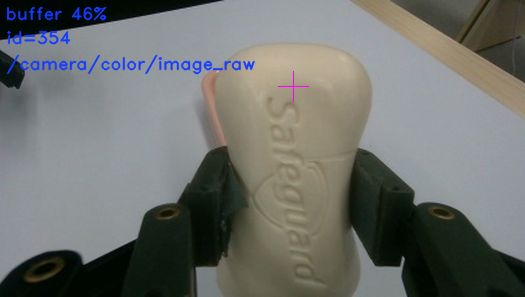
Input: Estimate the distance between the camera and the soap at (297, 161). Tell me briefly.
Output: Close to 81 mm.
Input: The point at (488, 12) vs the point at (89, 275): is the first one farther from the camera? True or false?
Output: True
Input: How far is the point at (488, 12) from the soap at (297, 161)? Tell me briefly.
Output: Close to 1734 mm.
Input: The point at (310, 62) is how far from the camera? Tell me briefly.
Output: Estimated at 77 mm.
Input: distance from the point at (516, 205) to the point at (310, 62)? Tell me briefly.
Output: They're about 236 mm apart.
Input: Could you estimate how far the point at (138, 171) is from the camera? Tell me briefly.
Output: Its depth is about 219 mm.
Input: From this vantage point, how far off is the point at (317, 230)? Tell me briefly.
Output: That's 83 mm.
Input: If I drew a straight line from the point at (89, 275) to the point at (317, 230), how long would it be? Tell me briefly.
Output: Around 60 mm, point to point.
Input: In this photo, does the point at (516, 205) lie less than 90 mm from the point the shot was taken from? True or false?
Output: False
